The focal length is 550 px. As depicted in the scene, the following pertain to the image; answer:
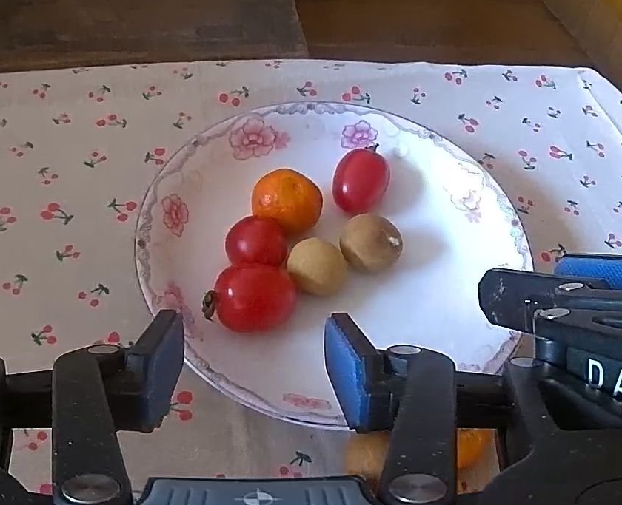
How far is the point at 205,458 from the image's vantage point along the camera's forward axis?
0.212 m

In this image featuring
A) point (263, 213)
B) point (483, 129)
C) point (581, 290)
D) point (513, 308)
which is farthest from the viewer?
point (483, 129)

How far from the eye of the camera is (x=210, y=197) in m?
0.274

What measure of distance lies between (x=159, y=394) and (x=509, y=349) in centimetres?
15.8

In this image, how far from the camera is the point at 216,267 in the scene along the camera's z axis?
258mm

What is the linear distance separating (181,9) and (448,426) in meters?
0.405

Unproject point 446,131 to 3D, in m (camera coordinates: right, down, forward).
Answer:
(0.089, -0.077, 0.349)

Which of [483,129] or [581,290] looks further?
[483,129]

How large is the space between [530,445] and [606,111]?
394mm

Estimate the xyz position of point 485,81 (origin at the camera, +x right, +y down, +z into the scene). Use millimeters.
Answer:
(130, -122, 379)

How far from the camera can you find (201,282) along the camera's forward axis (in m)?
0.248

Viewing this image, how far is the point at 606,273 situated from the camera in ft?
0.561

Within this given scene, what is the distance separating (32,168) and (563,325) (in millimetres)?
286

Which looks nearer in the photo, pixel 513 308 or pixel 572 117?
pixel 513 308

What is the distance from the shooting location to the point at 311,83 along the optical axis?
0.352 meters

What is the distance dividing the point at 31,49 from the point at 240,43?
0.517 ft

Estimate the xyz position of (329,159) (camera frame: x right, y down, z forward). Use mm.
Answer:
(10, -51, 304)

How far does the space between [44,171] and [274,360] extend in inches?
6.84

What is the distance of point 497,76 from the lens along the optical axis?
383 mm

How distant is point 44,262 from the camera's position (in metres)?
0.253

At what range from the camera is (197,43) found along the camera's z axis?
37.3cm

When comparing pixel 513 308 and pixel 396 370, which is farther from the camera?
pixel 513 308

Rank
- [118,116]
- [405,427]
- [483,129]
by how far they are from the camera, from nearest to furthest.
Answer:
[405,427] → [118,116] → [483,129]
